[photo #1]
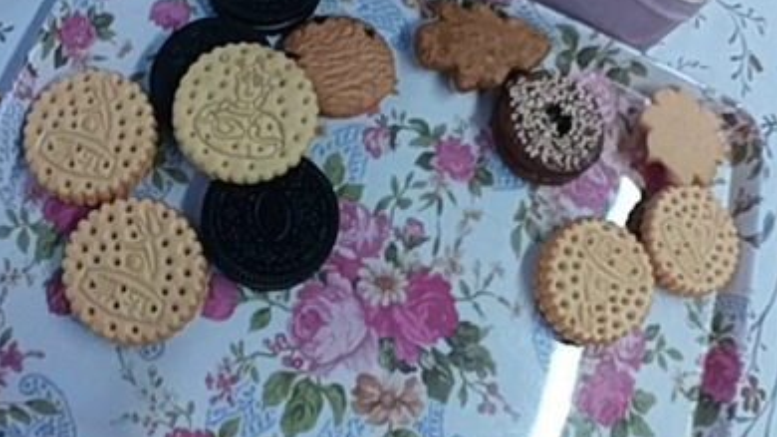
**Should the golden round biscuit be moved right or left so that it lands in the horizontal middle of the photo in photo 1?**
Right

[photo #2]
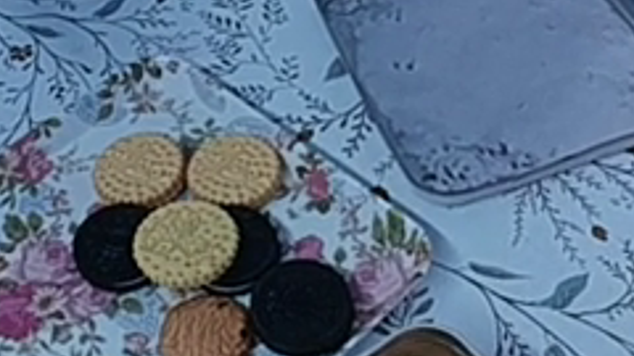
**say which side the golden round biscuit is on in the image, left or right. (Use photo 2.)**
Left

